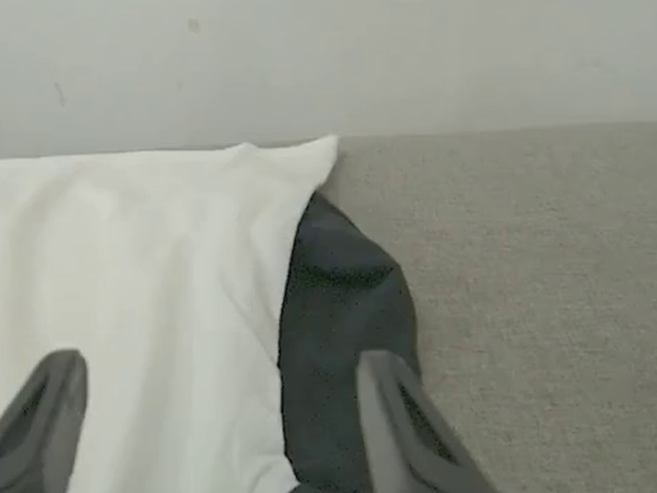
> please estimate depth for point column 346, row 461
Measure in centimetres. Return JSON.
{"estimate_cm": 20.3}
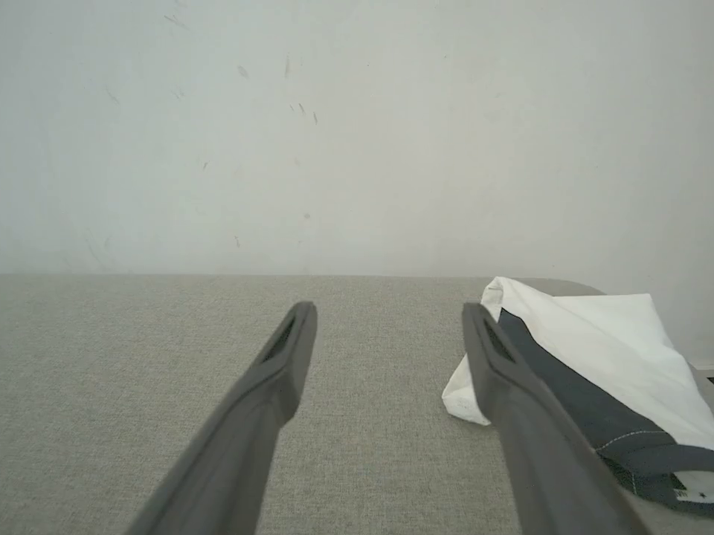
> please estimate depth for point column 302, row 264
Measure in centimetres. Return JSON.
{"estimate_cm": 66.9}
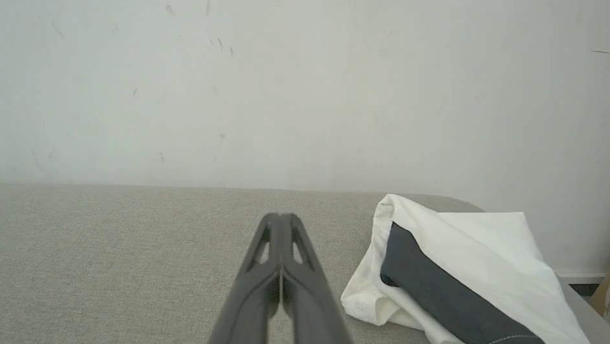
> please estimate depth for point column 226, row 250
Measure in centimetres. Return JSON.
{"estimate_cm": 33.9}
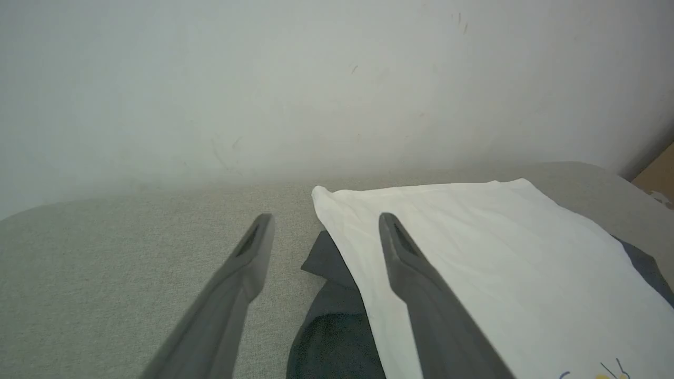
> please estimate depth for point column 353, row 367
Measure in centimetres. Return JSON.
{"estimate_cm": 19.5}
